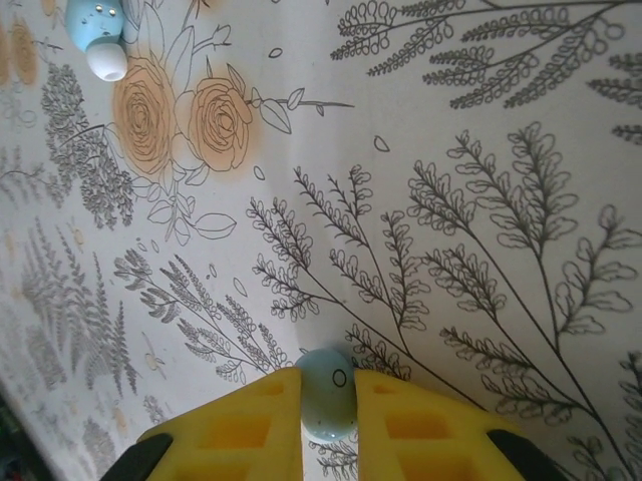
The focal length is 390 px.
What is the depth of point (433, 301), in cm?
8.2
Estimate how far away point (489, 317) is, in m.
0.076
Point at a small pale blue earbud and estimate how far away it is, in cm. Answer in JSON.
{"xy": [326, 378], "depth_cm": 9.4}
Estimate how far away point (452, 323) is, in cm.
8.0
